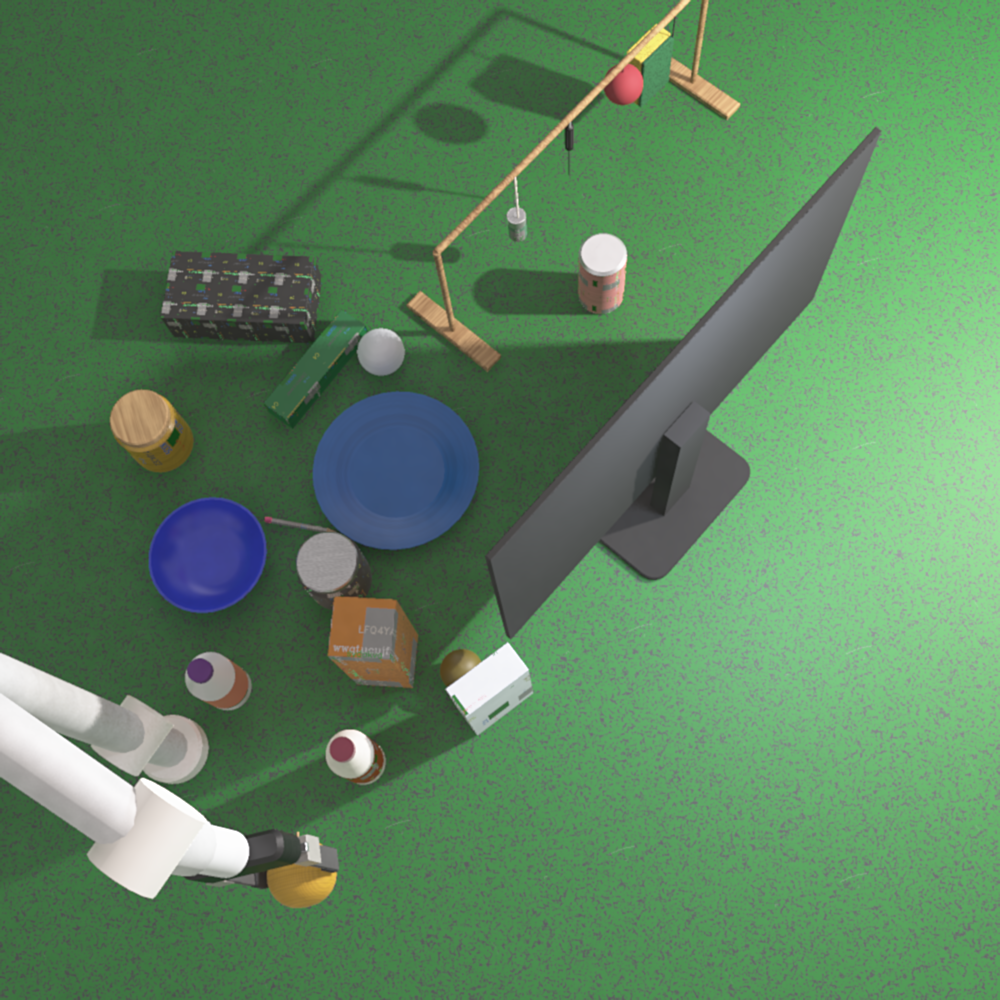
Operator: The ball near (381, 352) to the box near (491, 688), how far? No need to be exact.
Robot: about 0.5 m
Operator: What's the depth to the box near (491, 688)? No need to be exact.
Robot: about 1.4 m
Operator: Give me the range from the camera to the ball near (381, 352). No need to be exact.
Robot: about 1.7 m
